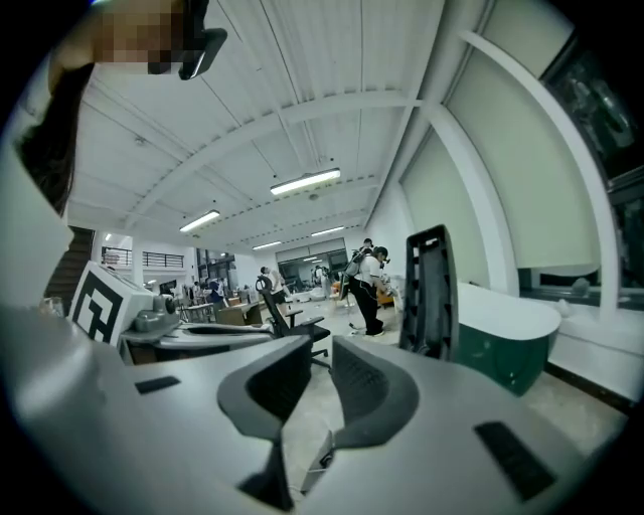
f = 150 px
Which lies at a shorter distance from the camera: point [345, 235] or point [298, 193]?
point [298, 193]
Camera distance of point [357, 321] (m)? Roughly is fine. Digits only.
2.7
What's the depth of point [220, 185] in this frame (m)? Roughly is fine. Digits only.
2.2
What is the depth value of point [391, 320] (m)? Roughly is fine. Digits only.
2.4
Guess how far point [213, 181] is from the lens. Answer in m. Roughly is fine. Digits only.
2.1
